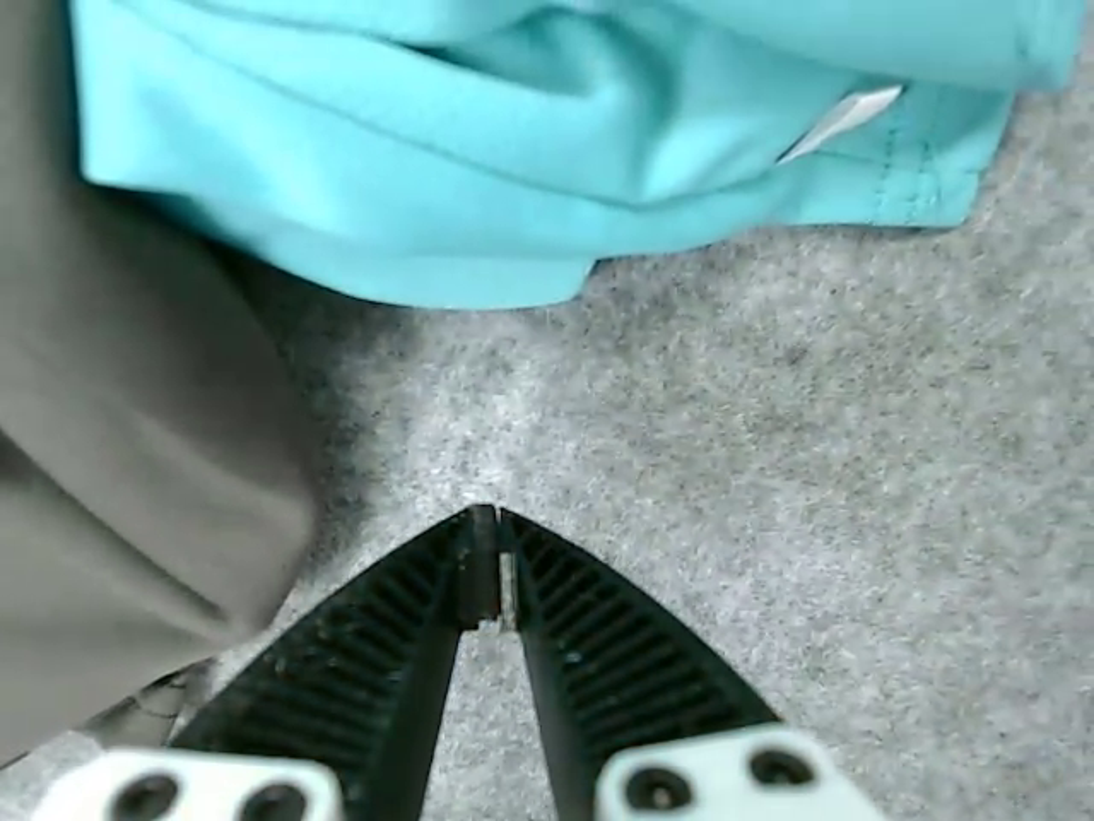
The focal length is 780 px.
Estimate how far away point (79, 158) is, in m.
0.08
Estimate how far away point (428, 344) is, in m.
0.15
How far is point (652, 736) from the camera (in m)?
0.08
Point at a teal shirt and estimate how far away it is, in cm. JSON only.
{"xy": [412, 153], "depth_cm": 8.4}
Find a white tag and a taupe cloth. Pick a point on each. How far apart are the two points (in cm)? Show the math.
White tag: at (857, 110), depth ≈ 11.2 cm
Taupe cloth: at (158, 491), depth ≈ 12.3 cm
Offset across the image ≈ 11.9 cm
Depth offset = 12.3 − 11.2 = 1.1 cm
Distance = √(offset across the image² + depth offset²) = √(11.9² + 1.1²) = 12.0 cm
